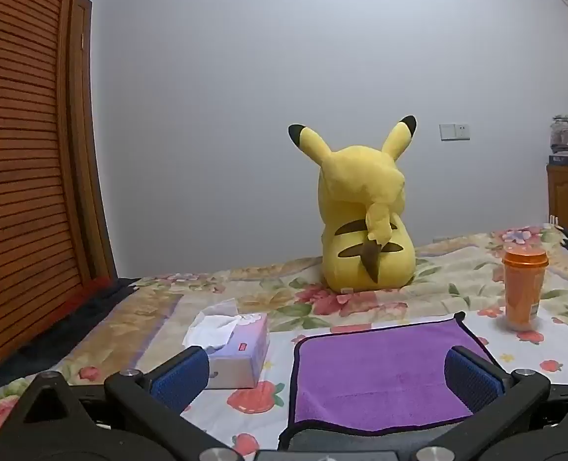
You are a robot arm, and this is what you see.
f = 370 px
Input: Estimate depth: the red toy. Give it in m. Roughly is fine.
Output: There isn't a red toy in this view.
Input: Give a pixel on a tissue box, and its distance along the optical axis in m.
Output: x=237, y=357, 0.5 m
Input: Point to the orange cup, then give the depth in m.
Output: x=523, y=288, 0.5 m
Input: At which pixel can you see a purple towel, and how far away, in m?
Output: x=375, y=375, 0.5 m
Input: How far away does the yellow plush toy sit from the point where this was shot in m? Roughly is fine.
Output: 0.9 m
